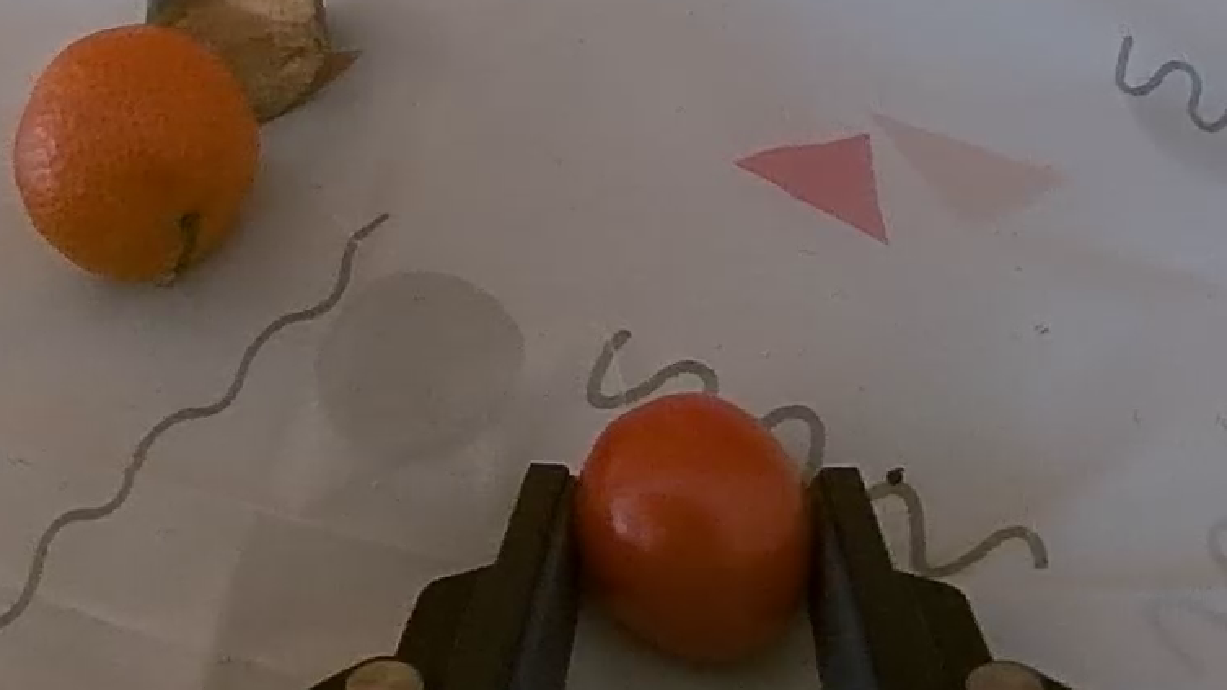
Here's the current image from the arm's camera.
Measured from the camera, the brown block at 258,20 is 153 millimetres away.
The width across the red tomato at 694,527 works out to 25 millimetres.
